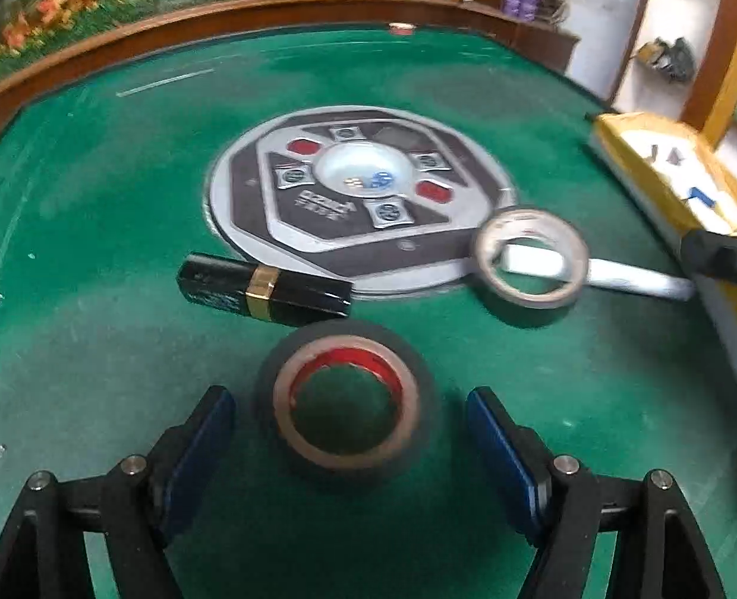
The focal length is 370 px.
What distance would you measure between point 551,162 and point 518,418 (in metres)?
0.21

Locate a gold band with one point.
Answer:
[265, 289]

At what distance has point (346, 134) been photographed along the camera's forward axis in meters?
0.23

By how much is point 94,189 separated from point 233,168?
102 mm

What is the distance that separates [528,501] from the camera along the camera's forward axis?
6.6 centimetres

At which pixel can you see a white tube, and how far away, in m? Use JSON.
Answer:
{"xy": [633, 280], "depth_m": 0.163}

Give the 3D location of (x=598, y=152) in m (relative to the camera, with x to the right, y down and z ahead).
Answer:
(0.189, -0.117, 0.239)

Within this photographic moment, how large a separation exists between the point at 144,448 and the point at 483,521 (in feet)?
0.40

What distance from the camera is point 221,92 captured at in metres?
0.28

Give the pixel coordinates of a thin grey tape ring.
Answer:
[532,257]

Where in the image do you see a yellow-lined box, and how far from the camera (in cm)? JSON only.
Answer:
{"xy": [646, 172], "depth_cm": 19.2}

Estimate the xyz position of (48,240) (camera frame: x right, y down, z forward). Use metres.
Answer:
(-0.194, -0.034, 0.158)

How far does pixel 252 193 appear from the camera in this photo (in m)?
0.19

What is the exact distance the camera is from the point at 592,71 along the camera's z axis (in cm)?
112.7

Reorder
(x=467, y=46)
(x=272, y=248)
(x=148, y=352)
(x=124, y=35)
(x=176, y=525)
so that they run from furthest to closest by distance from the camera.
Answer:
1. (x=124, y=35)
2. (x=467, y=46)
3. (x=272, y=248)
4. (x=148, y=352)
5. (x=176, y=525)

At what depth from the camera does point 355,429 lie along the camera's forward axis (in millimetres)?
115

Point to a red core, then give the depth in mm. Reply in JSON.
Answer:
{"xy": [348, 402], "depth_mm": 120}

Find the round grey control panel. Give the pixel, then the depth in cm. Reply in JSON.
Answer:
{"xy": [360, 185], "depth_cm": 19.9}

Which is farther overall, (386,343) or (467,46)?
(467,46)

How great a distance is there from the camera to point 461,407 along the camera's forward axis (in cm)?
12.8

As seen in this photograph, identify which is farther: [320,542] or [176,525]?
[320,542]

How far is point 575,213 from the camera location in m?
0.21

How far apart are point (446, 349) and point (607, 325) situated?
3.61 inches
